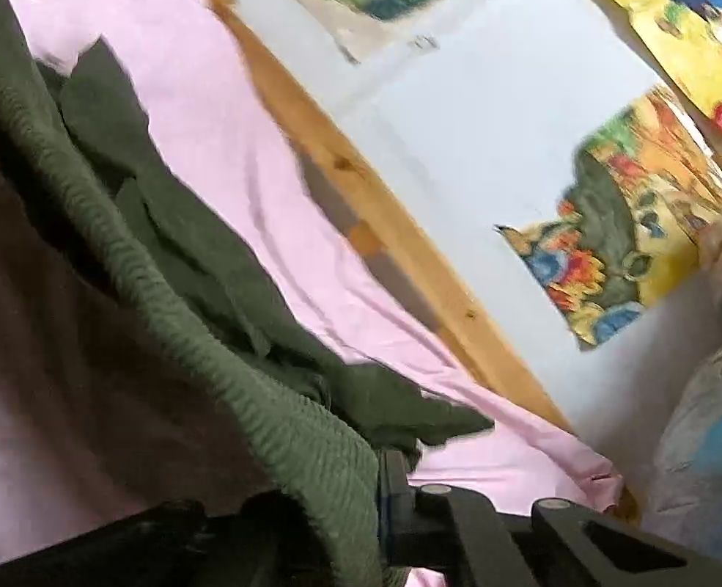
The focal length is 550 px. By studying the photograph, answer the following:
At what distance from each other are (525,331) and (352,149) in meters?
0.392

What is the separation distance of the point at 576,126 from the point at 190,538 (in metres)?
0.878

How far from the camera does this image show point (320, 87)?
879 millimetres

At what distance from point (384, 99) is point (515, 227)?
298 mm

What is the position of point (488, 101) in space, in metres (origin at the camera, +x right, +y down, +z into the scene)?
(0.204, -0.314, 0.831)

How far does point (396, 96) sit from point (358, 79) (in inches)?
2.83

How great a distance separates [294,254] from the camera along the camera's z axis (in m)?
0.716

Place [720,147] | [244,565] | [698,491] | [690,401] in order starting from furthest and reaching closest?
[720,147], [690,401], [698,491], [244,565]

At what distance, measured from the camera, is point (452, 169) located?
2.780 ft

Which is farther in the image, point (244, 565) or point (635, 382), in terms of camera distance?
point (635, 382)

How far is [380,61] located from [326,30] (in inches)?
4.57

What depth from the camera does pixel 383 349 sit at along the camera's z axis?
70.8 cm

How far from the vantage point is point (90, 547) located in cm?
6.8

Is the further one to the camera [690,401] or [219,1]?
[219,1]

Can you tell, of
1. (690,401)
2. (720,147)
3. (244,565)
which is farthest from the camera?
(720,147)

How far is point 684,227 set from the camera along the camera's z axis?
0.777 metres

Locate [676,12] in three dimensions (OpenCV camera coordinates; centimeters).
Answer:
(54.6, -50.8, 74.9)

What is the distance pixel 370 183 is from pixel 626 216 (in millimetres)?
412

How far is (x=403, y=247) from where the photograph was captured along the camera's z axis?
79.8cm

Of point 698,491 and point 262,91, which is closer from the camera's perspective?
point 698,491

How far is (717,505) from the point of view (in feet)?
1.315

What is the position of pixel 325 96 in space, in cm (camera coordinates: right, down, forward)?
(-6.1, -33.3, 87.8)

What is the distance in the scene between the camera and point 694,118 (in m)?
0.762
